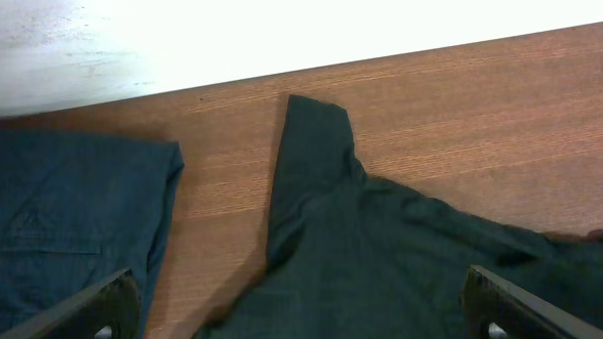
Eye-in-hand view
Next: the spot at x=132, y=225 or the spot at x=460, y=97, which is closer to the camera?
Looks like the spot at x=132, y=225.
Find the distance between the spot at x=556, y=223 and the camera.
Approximately 339 mm.
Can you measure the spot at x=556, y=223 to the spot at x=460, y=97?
Best guess: 164 mm.
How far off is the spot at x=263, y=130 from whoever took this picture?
Depth: 373 mm.
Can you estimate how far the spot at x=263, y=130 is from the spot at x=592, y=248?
It comes to 358 mm.
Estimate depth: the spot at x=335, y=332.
Roughly 324 mm.
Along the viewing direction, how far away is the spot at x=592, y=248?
I'd estimate 328 mm.
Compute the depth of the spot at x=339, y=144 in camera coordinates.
Its depth is about 362 mm.
